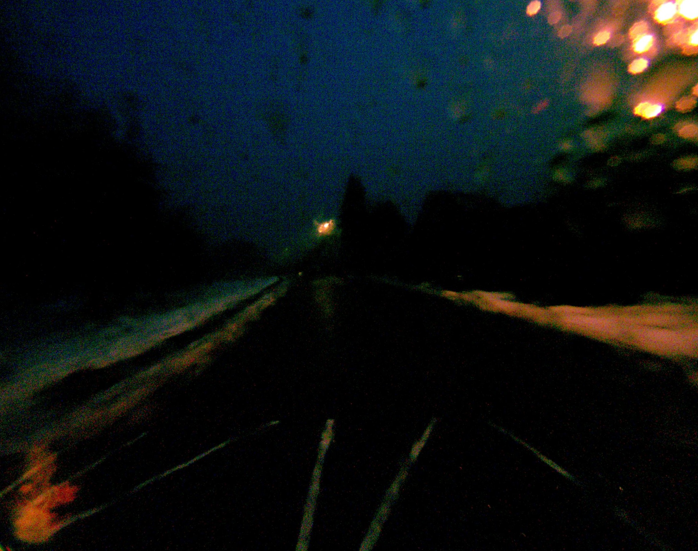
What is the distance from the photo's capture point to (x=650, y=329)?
728 centimetres

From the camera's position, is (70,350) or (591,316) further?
(591,316)

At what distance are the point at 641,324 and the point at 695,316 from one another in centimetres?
260

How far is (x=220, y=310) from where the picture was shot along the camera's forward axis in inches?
391

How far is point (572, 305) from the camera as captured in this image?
9.52 m

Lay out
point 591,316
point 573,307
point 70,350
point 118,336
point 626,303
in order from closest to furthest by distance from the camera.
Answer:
point 70,350
point 118,336
point 591,316
point 626,303
point 573,307

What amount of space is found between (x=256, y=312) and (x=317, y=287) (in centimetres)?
1217

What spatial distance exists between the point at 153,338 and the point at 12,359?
9.16ft

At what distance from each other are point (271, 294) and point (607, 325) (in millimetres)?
12967

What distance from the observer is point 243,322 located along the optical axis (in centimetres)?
819

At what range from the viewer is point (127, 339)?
6.70 meters

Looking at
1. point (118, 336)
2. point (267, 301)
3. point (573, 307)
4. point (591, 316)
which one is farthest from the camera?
point (267, 301)

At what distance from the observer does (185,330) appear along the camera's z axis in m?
7.49

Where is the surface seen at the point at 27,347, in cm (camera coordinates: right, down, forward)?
(-891, 199, 799)

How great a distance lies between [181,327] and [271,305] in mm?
4286

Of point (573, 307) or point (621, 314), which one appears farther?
point (573, 307)

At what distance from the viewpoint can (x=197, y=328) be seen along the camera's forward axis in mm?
7859

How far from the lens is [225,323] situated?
28.4 feet

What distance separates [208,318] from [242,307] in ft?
8.61

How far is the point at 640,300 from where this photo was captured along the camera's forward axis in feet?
32.6

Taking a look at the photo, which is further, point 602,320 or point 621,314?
point 621,314

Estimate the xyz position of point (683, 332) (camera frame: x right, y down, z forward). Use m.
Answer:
(6.97, 1.19, 7.01)

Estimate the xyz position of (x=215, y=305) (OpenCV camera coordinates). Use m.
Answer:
(-5.03, 1.12, 11.17)
